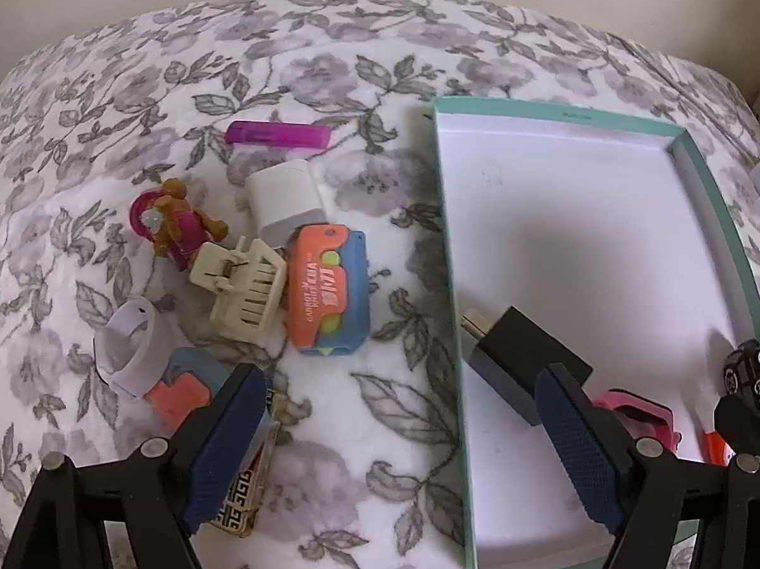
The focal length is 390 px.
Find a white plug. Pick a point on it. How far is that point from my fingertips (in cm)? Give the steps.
Where the fingertips would meet: pixel (398, 366), depth ≈ 13.1 cm
White plug: pixel (286, 200), depth ≈ 21.3 cm
Forward = object depth - fingertip depth = 21.3 - 13.1 = 8.2 cm
Right of the fingertips ≈ -6.3 cm
Down from the fingertips ≈ -7.1 cm
Total distance = √(forward² + right² + down²) = √(8.2² + (-6.3)² + (-7.1)²) = 12.5 cm
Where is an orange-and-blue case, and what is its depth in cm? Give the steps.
Pixel: (328, 298)
Edge pixels: (286, 290), (367, 287)
Apparent size = √((367 - 286)² + (290 - 287)²) = 81 px
Real size ≈ 4.2 cm
Distance = focal length × real size / apparent size = 390 × 4.2 / 81 = 20.2 cm
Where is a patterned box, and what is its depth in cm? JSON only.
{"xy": [239, 500], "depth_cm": 14.9}
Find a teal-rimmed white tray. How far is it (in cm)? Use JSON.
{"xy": [717, 209], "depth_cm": 23.0}
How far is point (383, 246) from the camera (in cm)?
23.0
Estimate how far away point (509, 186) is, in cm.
25.0
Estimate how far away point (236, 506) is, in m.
0.15
